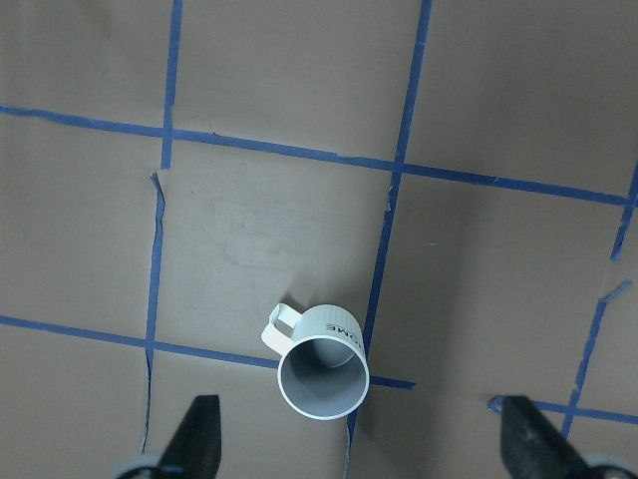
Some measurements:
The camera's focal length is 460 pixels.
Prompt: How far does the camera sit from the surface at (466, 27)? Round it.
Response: Approximately 45 cm.

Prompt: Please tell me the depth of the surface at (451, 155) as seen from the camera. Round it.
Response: Approximately 47 cm.

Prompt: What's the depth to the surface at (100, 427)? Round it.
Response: Approximately 55 cm.

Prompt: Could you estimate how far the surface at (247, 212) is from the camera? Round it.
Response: Approximately 49 cm.

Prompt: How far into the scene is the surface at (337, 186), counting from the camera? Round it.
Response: Approximately 48 cm.

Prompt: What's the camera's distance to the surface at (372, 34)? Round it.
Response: Approximately 45 cm.

